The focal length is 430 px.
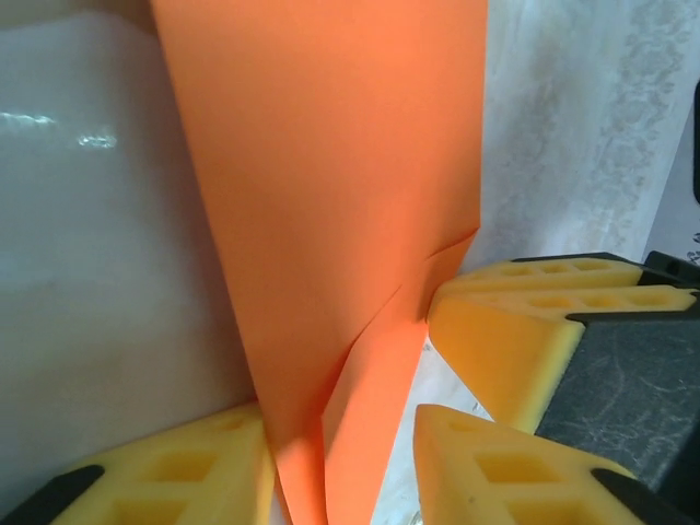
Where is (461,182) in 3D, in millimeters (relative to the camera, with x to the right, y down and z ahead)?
(35, -25, 127)

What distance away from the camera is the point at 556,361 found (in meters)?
0.09

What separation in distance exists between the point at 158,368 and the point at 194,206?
28 mm

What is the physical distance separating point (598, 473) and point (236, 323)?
0.06 meters

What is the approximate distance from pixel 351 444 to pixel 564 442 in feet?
0.18

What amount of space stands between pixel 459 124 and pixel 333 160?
52 millimetres

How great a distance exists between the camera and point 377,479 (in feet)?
0.46

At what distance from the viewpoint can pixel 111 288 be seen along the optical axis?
0.204ft

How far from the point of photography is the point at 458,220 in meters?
0.13

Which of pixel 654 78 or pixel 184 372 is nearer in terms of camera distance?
pixel 184 372

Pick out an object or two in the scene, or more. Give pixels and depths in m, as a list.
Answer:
- paper [328, 197]: 0.085 m

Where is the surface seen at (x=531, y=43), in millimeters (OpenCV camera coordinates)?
(61, -73, 139)

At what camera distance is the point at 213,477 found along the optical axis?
62 mm

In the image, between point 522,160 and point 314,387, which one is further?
point 522,160

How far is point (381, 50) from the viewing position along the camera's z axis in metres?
0.09

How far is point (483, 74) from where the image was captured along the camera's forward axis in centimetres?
12.0

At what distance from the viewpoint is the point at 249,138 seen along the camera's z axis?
0.07 metres

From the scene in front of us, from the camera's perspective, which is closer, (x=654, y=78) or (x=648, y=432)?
(x=648, y=432)
